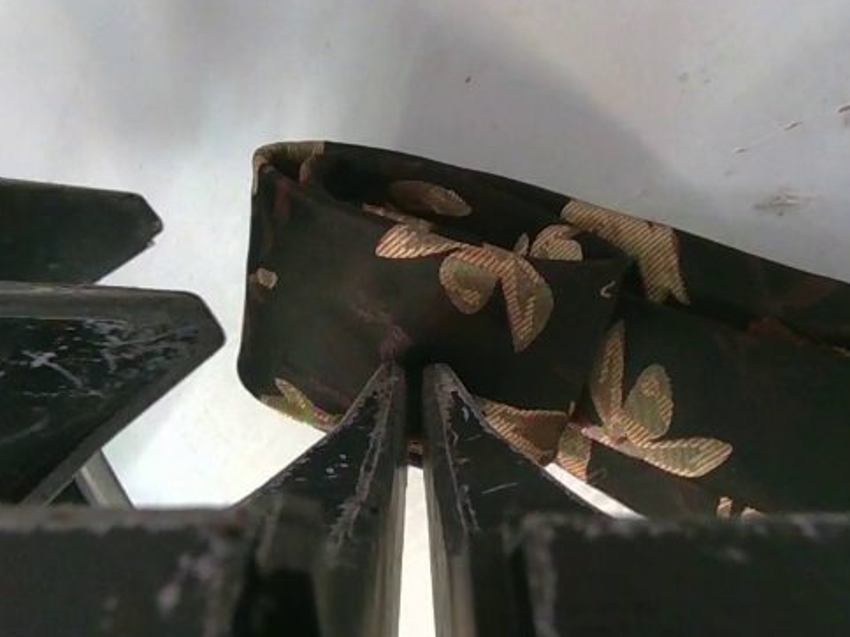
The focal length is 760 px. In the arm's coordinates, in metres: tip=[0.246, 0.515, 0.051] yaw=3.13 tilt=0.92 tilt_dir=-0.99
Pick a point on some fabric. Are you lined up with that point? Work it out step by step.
Fabric: pixel (736, 386)
Where the gripper would land if it went straight down: (411, 377)
Error right in the image ≈ 0.054 m
Error up in the image ≈ 0.001 m
Image right, in the arm's axes = (cos(yaw), sin(yaw)) = (cos(3.13), sin(3.13)) = (-1.000, 0.012)
Image up, in the arm's axes = (-sin(yaw), cos(yaw)) = (-0.012, -1.000)
Move = error right × image right + error up × image up = 0.054 × (-1.000, 0.012) + 0.001 × (-0.012, -1.000) = (-0.054, 0.000) m
Goal = tip + move = (0.246, 0.515) + (-0.054, 0.000) = (0.192, 0.515) m
Distance to move = √((-0.054)² + 0.000²) = 0.054 m
Lined up (within 0.02 m)? 0.054 ≥ 0.02, so no
